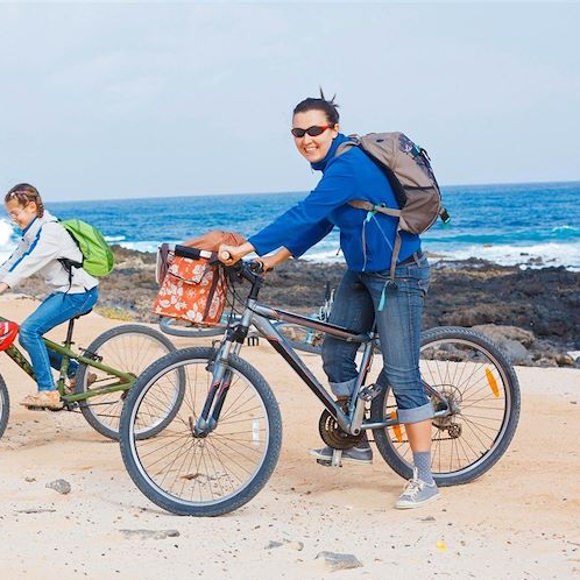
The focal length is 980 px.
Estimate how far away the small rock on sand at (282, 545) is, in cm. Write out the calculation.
Endpoints: (266, 544), (304, 546)
Physical span: about 19.3 cm
Apparent span = sqrt((304 - 266)^2 + (546 - 544)^2) = 38 px
Depth = focal length * physical span / apparent span = 980 * 19.3 / 38 = 497.7 cm
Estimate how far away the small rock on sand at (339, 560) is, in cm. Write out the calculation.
Endpoints: (316, 558), (362, 564)
Physical span: about 21.8 cm
Apparent span = sqrt((362 - 316)^2 + (564 - 558)^2) = 46 px
Depth = focal length * physical span / apparent span = 980 * 21.8 / 46 = 464.4 cm
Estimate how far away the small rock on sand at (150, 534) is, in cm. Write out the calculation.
Endpoints: (121, 533), (180, 534)
Physical span: about 30.6 cm
Apparent span = sqrt((180 - 121)^2 + (534 - 533)^2) = 59 px
Depth = focal length * physical span / apparent span = 980 * 30.6 / 59 = 508.3 cm
